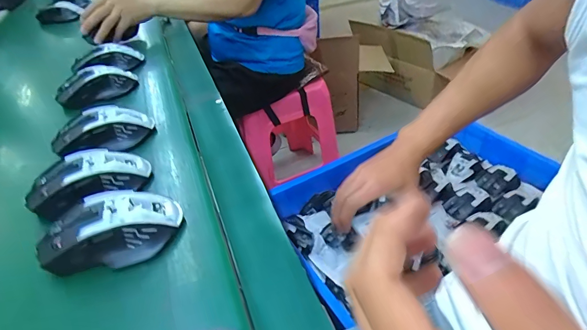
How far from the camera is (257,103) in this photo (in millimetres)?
1014

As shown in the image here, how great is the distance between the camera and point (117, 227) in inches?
11.52

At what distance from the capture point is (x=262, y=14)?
2.877 ft

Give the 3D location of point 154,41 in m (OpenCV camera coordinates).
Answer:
(-0.306, -0.274, 0.794)

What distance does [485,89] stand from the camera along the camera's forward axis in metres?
0.463

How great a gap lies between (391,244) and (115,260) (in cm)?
24.9

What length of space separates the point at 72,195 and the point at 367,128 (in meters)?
1.443

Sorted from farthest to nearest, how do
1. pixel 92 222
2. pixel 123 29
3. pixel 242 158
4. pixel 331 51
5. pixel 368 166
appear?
pixel 331 51 → pixel 123 29 → pixel 368 166 → pixel 242 158 → pixel 92 222

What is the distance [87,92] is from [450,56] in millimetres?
1547

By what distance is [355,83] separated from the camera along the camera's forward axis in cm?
150.4

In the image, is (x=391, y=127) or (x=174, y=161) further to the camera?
(x=391, y=127)

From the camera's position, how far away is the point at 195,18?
2.596 ft

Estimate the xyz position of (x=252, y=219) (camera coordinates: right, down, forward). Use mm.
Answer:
(-40, 52, 346)

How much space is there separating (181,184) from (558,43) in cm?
47.1

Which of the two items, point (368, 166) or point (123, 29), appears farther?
point (123, 29)

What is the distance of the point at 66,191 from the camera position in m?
0.345

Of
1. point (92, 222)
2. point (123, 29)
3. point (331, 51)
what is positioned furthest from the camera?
point (331, 51)

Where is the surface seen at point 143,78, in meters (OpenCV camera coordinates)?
(-0.249, -0.144, 0.596)

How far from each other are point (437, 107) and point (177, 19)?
58.1 centimetres

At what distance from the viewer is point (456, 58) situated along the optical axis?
168.7 centimetres

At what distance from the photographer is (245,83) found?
3.129ft

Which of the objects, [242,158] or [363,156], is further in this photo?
[363,156]

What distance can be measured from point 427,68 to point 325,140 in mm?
835
